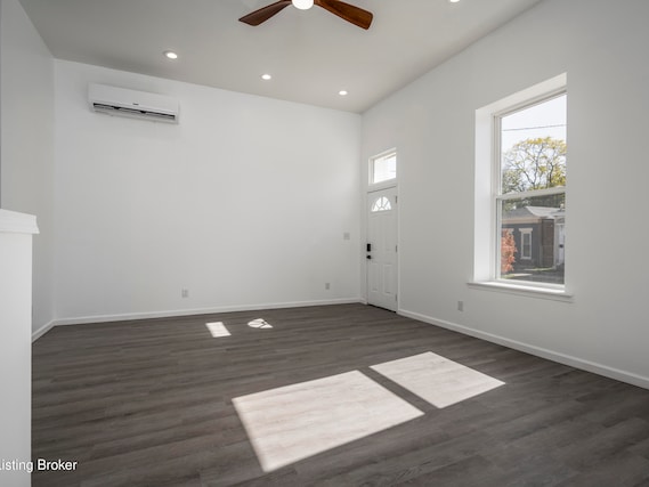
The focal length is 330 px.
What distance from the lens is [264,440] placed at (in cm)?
175

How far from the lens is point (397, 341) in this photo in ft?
11.8

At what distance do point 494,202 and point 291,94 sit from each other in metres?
3.43

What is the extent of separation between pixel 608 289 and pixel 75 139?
237 inches

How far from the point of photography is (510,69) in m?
3.48

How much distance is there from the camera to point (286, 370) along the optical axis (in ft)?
9.02

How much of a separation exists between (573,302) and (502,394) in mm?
1212

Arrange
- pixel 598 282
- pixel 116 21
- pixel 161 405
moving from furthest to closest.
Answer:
pixel 116 21 → pixel 598 282 → pixel 161 405

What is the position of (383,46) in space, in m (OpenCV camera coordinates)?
(0.69, -2.33, 3.89)

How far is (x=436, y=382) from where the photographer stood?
2.53m

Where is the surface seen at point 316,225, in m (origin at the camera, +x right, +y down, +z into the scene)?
(-0.15, -0.32, 5.73)

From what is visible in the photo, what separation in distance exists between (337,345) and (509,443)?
1.88 meters

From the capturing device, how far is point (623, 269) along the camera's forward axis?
2630 millimetres

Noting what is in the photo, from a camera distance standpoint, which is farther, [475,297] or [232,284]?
[232,284]

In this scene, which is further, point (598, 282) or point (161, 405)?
point (598, 282)

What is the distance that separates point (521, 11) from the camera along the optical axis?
3337 millimetres

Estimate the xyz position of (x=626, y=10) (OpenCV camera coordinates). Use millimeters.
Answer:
(2338, -1804, 2621)

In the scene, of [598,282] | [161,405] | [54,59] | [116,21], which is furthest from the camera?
[54,59]

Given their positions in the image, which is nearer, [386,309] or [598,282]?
[598,282]

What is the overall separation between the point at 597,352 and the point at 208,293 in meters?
4.55

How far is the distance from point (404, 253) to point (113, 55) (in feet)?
15.4

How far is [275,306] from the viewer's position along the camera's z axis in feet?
17.6

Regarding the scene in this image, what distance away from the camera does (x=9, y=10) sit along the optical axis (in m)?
2.98
